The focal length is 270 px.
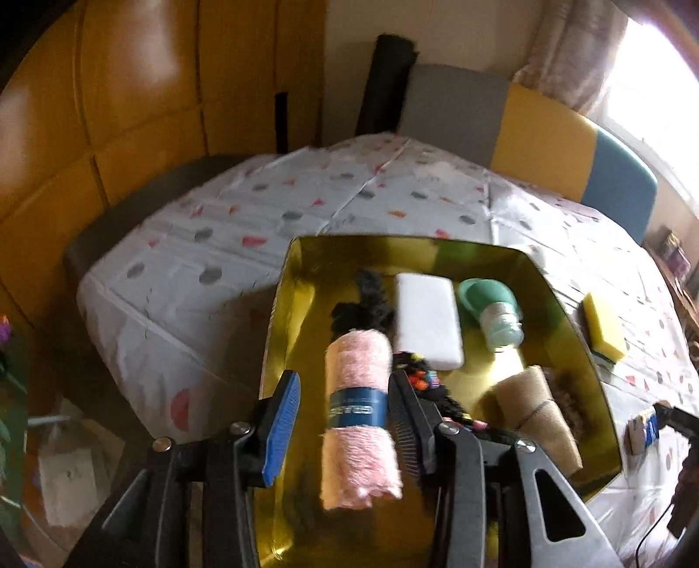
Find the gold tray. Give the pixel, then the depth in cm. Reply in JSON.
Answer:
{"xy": [568, 350], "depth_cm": 19.3}

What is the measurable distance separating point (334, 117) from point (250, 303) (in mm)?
1357

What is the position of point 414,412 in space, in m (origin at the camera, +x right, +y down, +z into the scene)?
(0.024, 0.036, 0.084)

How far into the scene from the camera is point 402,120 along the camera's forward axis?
32.41 inches

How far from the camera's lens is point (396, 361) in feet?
0.607

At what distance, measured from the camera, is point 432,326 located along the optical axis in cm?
21.9

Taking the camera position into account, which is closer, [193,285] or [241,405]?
[241,405]

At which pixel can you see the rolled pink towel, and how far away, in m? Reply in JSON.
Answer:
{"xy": [361, 420], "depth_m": 0.149}

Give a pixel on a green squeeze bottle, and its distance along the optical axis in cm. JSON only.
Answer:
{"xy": [494, 315], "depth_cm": 21.6}

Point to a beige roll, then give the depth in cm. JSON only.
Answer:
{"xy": [538, 411], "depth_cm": 15.5}

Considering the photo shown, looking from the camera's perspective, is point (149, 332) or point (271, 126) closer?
point (149, 332)

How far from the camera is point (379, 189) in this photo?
45.2 cm

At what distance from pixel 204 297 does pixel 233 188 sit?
29.0 centimetres

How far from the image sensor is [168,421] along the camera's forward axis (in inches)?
6.88

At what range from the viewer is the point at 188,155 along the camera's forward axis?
2.151 ft

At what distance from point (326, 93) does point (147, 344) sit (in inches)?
57.09

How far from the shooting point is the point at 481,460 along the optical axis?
0.057 m

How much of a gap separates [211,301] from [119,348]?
0.124m

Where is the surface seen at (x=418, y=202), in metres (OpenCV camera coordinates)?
(0.130, -0.176, 0.426)

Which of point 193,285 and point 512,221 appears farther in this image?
point 512,221

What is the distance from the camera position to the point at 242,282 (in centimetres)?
28.2

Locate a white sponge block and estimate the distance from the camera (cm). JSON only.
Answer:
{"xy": [426, 323], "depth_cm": 22.0}
